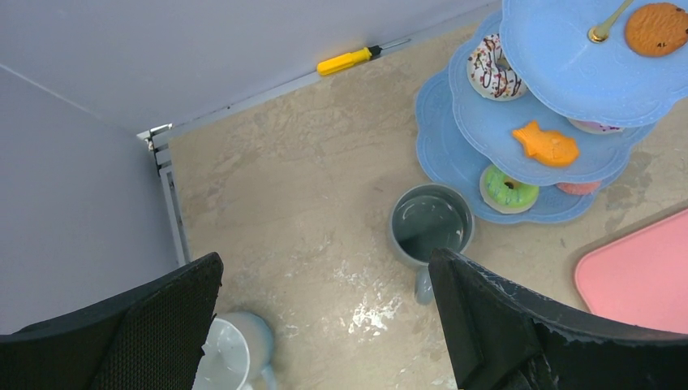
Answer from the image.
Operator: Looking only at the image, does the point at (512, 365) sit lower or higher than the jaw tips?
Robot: Lower.
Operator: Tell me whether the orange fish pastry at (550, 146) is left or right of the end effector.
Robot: Right.
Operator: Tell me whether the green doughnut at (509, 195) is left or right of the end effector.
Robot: Right.
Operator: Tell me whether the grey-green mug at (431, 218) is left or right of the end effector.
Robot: Right.
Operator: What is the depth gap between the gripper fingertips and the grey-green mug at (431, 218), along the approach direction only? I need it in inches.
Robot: Approx. 7.8 in.
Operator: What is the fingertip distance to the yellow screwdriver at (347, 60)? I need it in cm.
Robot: Approx. 44.2 cm.
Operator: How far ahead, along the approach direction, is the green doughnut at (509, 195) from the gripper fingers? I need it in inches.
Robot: Approx. 7.8 in.
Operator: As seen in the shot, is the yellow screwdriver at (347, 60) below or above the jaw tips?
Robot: Above.
